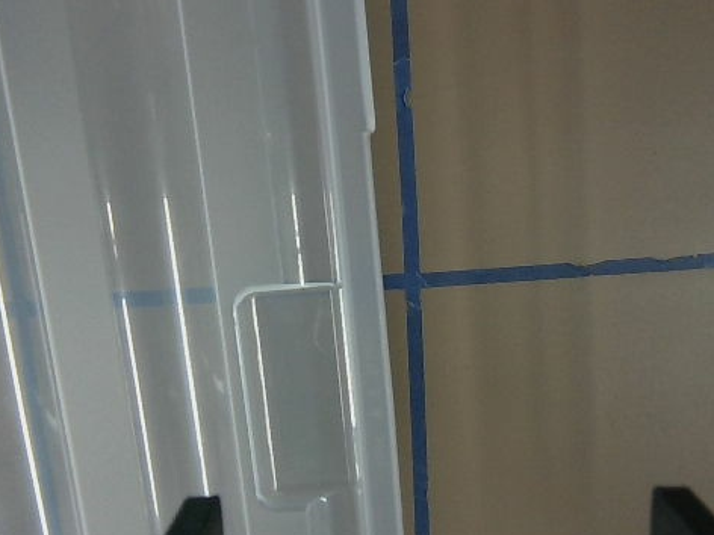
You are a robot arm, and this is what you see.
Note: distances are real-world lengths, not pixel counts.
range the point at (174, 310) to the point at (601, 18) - 317 mm.
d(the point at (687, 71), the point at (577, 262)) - 136 mm.
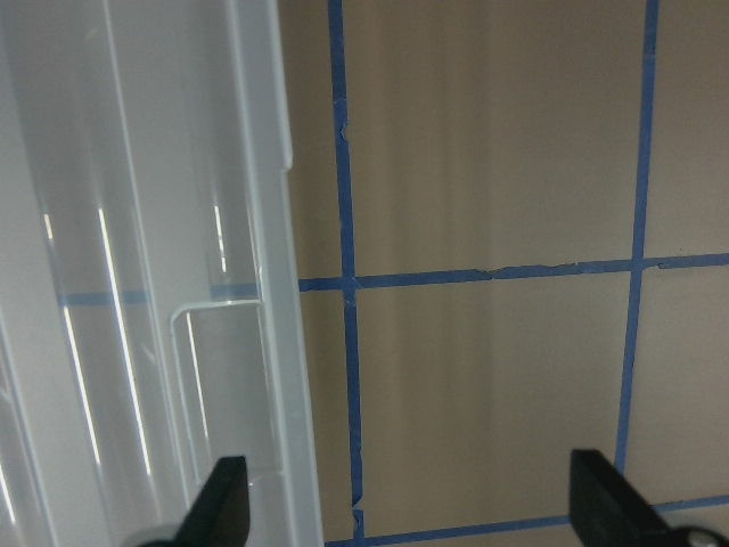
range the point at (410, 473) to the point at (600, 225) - 262 mm.
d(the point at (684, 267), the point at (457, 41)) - 264 mm.
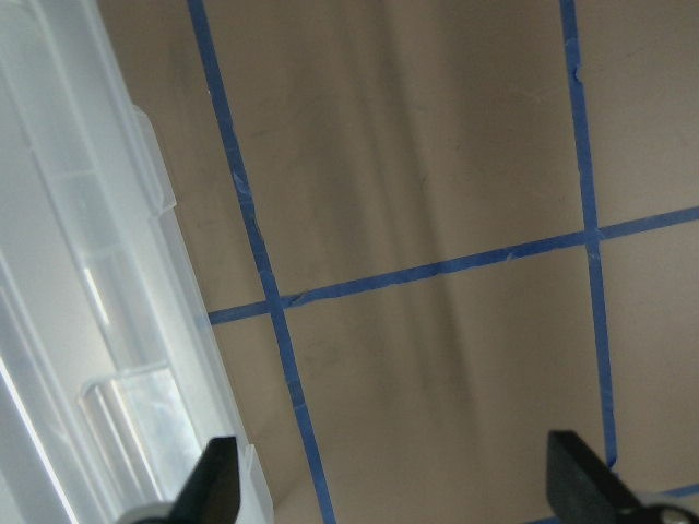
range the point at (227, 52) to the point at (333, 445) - 296 mm.
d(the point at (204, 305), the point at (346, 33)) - 210 mm.
